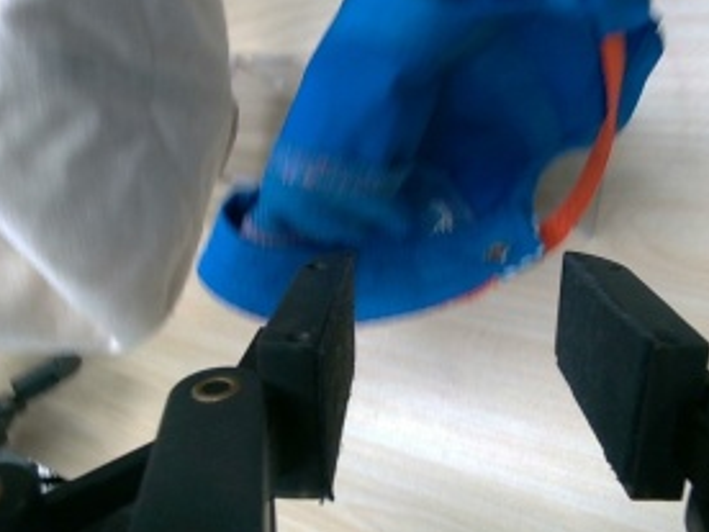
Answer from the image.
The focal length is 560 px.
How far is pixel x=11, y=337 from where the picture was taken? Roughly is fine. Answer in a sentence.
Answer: That's 22 cm.
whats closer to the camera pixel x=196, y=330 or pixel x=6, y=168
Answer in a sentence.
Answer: Pixel x=6, y=168 is closer.
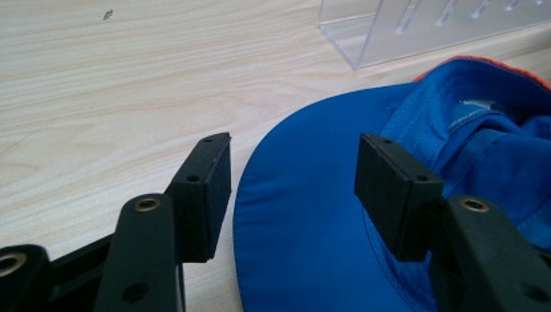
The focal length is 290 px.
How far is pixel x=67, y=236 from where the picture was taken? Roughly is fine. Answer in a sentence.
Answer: That's 14 cm.
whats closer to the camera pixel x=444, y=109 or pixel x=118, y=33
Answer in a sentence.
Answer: Pixel x=444, y=109 is closer.
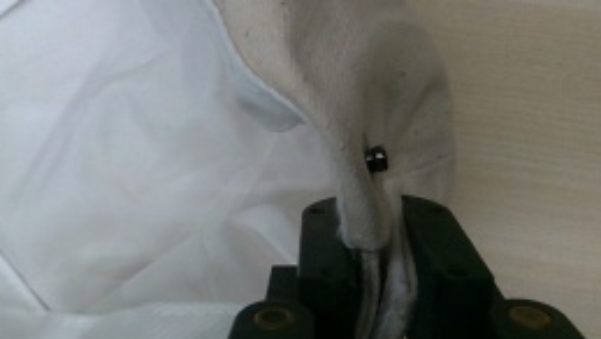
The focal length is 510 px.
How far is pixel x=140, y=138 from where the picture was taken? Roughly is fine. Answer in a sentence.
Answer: That's 18 cm.
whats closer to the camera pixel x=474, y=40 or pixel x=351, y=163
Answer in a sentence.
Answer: Pixel x=351, y=163 is closer.
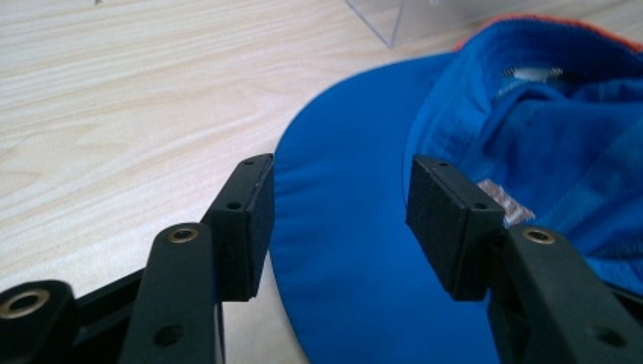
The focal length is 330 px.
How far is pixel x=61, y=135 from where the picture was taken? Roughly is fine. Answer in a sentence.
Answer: That's 18 cm.
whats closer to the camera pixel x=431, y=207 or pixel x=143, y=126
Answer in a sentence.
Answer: Pixel x=431, y=207 is closer.
